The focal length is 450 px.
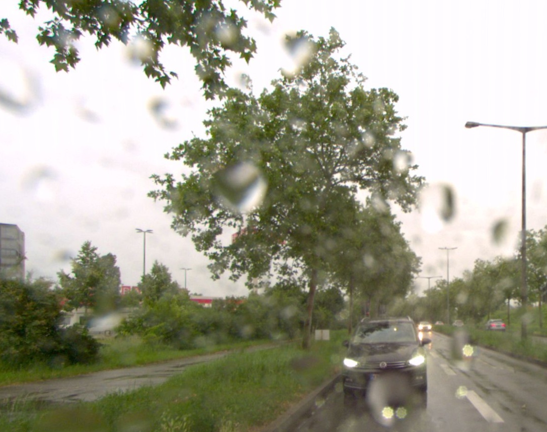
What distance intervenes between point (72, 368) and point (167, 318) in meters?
7.40

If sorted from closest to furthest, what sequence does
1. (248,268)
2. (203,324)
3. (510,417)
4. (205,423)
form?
(205,423) < (510,417) < (248,268) < (203,324)

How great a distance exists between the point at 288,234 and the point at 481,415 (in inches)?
419

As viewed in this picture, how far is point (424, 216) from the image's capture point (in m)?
17.7

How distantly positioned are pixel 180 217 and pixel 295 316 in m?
22.9

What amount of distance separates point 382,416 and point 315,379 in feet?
11.3

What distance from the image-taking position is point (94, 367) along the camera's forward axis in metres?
16.9

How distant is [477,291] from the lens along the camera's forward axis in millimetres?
69630

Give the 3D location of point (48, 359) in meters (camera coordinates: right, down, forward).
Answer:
(-6.82, 4.65, 16.22)

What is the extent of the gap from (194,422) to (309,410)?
2.73 metres

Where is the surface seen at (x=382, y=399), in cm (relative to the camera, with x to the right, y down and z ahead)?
(212, 366, 854)

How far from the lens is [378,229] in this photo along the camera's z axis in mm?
31938

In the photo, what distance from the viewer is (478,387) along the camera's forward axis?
9.46 metres

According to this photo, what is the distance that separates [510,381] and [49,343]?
1455cm

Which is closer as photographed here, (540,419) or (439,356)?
(540,419)

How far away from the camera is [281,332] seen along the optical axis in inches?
1395

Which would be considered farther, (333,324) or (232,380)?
(333,324)

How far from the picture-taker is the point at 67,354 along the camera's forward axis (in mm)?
16738

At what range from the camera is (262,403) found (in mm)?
8076

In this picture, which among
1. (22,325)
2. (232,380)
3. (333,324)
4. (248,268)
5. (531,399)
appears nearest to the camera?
(531,399)

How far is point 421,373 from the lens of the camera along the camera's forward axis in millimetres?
8388

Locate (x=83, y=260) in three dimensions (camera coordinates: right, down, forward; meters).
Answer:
(-10.85, 3.03, 31.71)
